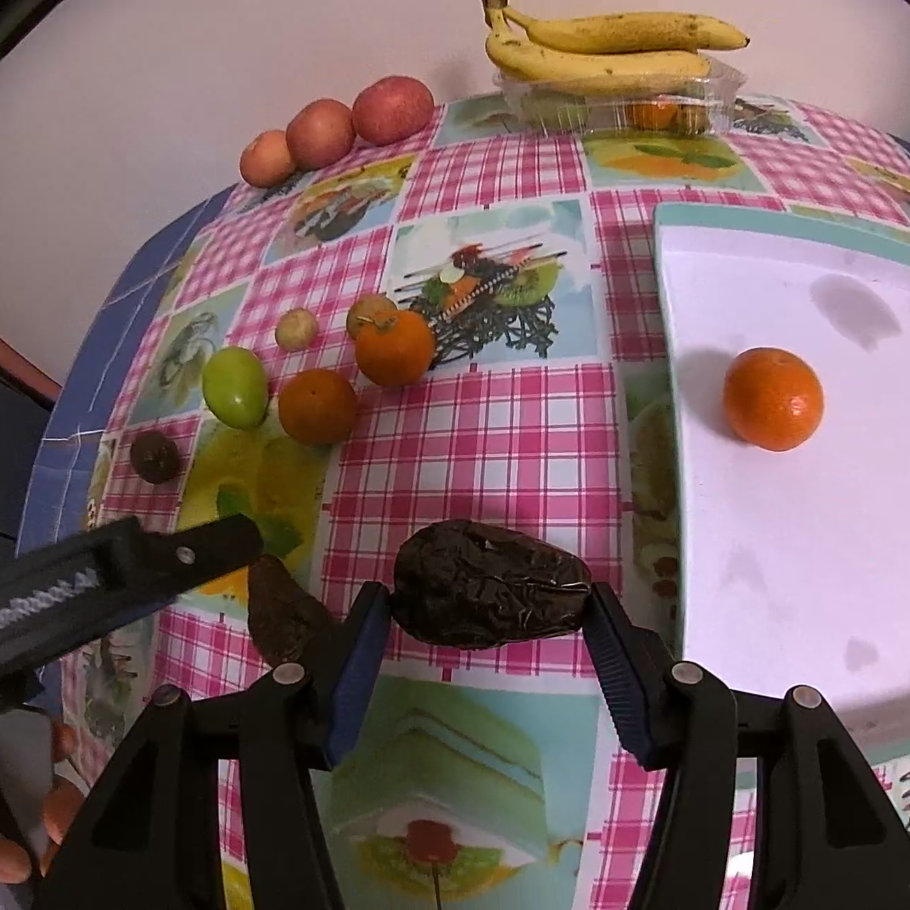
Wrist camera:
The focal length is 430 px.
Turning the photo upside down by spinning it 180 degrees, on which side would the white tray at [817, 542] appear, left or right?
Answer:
Left.
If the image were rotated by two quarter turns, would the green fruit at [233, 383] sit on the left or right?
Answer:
Right.
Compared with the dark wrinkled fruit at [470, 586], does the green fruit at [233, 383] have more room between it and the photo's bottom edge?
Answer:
Yes.
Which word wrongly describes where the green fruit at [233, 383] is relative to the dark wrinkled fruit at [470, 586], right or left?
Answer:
Right.
